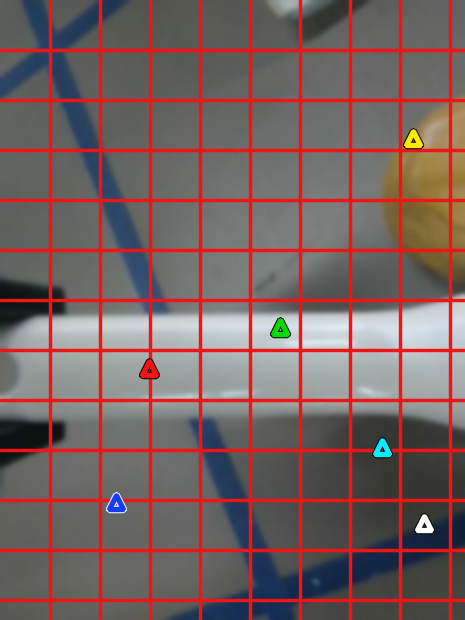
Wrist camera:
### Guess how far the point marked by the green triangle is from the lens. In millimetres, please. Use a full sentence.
The camera is separated from the point marked by the green triangle by 137 mm.

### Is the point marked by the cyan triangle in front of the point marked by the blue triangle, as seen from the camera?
yes

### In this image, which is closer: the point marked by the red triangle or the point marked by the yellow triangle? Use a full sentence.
Looking at the point marked by the red triangle and the point marked by the yellow triangle, the camera sits closer to the point marked by the red triangle.

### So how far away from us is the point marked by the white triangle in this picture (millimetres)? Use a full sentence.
In camera coordinates, the point marked by the white triangle has a depth of 195 mm.

